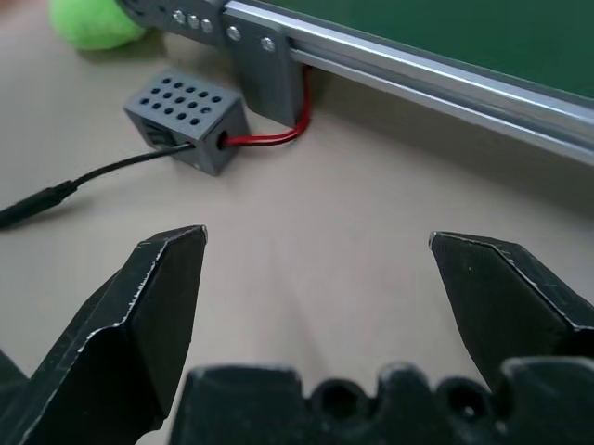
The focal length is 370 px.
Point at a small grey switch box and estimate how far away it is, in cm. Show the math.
Position in the image: (180, 108)
Endpoints: (139, 92), (228, 136)
Span in pixels = sqrt((228 - 139)^2 + (136 - 92)^2) = 99 px
Real span: about 6.1 cm
Depth = focal length * real span / span in pixels = 370 * 6.1 / 99 = 22.8 cm
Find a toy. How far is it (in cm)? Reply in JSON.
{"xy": [89, 23], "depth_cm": 25.9}
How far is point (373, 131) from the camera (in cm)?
23.0
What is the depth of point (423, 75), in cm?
15.9
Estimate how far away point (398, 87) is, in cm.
17.2
